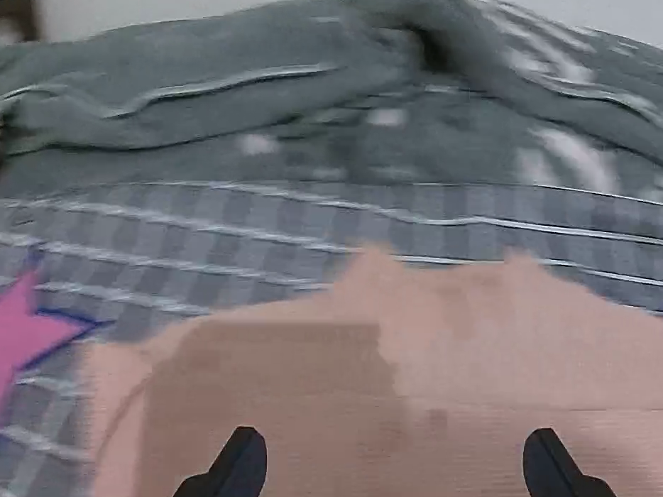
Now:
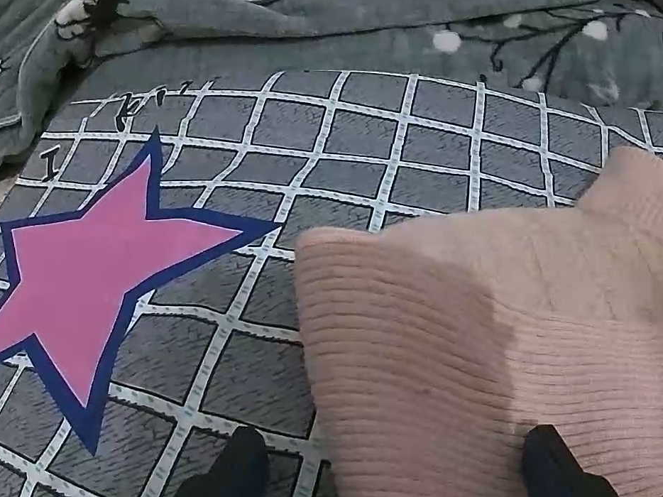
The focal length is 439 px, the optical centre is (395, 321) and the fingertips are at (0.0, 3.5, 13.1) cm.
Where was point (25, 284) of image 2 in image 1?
out of view
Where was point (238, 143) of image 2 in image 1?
[92, 253]
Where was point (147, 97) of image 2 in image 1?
[33, 208]
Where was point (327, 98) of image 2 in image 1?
[154, 211]
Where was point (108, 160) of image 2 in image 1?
[7, 261]
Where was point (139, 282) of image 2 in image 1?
[32, 359]
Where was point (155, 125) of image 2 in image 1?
[37, 233]
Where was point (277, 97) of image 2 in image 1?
[121, 213]
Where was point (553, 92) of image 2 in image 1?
[344, 179]
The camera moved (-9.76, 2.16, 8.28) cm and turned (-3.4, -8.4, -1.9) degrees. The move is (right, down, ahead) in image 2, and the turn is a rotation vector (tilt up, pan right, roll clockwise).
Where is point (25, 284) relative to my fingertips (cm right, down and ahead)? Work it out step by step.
In image 1: out of view, so can't triangulate
Estimated depth ≈ 16.1 cm
Right of the camera ≈ -18.6 cm
Down from the camera ≈ -1.9 cm
From the fingertips = (right, down, depth) - fingertips = (-18.6, -1.9, 16.1) - (0.0, 3.5, 13.1) = (-18.6, -5.4, 3.0) cm
Is that point where the fingertips would close? no
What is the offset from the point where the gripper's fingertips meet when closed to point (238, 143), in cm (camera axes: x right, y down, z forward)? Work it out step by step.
In image 1: (92, 253)
Lens distortion: large, but it has little effect on this depth
With the camera's turn undone = (92, 253) rotated by (3.4, 8.4, 1.9) degrees = (179, 224)
Disparity in y = 224 - 143 = 81 px
Pixels from centre = 224 - 321 = -97 px
Depth = (focal length · move down - pixels from centre · move ahead) / disparity = (439 · 2.16 - (-97) · 8.28) / 81 = (948.24 - (-803.16)) / 81 = 1751.4 / 81 = 21.6 cm
Right of the camera ≈ -8.6 cm
Down from the camera ≈ -9.8 cm
From the fingertips = (right, down, depth) - fingertips = (-8.6, -9.8, 21.6) - (0.0, 3.5, 13.1) = (-8.6, -13.3, 8.5) cm
Is that point where the fingertips would close? no
